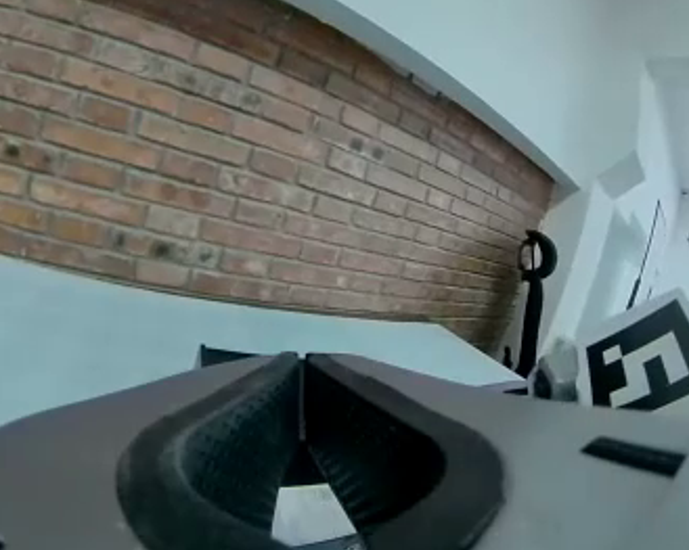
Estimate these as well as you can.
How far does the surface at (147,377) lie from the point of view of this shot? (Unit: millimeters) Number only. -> 377
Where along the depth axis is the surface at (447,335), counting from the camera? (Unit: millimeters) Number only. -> 987
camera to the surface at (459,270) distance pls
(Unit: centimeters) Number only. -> 113.6
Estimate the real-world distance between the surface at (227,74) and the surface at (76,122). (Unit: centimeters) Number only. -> 31.0
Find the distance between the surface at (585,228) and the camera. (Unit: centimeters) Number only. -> 129.4
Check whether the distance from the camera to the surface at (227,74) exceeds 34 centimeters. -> yes
